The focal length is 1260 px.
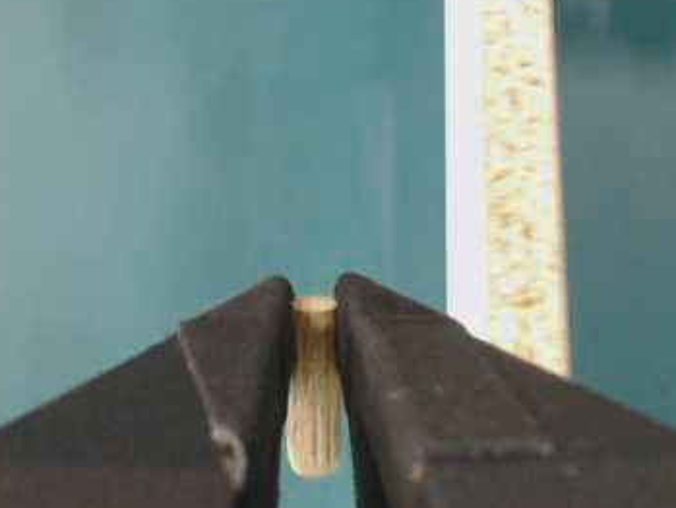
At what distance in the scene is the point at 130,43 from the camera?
330 mm

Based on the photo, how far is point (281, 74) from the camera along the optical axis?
1.061 ft

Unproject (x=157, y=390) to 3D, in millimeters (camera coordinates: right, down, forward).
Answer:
(-15, 11, 103)

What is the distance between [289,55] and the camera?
0.325m

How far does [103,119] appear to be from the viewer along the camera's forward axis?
12.71 inches

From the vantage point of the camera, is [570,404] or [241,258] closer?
[570,404]

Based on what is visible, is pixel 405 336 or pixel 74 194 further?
pixel 74 194

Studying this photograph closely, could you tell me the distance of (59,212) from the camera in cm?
31.5

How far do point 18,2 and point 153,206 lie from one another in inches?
2.86

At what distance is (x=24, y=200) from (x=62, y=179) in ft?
0.037

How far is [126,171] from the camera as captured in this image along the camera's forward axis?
0.317 meters

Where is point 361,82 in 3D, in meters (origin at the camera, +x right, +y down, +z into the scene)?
(0.006, -0.044, 0.321)

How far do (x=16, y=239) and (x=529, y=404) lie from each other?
0.770 ft

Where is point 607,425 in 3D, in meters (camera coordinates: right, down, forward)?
(0.020, 0.013, 0.095)

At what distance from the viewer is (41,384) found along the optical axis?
300 millimetres

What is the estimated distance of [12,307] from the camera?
307 millimetres

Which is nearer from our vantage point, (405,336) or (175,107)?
(405,336)

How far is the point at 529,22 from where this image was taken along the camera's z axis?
0.900 ft

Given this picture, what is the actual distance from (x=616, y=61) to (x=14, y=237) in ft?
0.515

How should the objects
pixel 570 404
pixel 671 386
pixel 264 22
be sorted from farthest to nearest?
1. pixel 264 22
2. pixel 671 386
3. pixel 570 404

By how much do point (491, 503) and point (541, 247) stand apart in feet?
0.587

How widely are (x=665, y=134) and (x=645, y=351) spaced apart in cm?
5.5

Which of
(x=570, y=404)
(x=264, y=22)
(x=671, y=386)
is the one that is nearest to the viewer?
(x=570, y=404)
